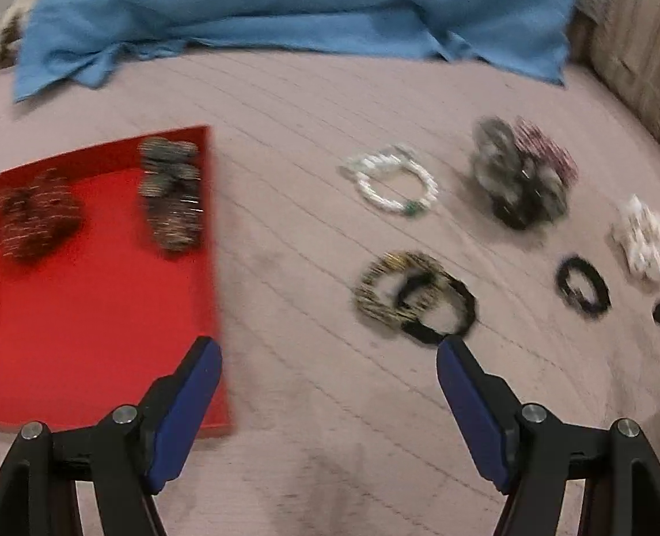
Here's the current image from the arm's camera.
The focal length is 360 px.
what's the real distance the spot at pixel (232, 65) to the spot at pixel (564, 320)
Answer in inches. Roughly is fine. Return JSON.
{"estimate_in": 18}
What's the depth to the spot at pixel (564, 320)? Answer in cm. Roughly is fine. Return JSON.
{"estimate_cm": 23}
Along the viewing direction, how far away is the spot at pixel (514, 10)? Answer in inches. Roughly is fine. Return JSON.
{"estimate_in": 17}
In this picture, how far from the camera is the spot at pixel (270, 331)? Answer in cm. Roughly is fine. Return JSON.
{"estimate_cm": 21}
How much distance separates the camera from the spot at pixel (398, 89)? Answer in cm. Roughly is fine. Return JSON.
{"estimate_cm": 38}
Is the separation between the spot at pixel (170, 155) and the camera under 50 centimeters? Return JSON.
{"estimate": true}
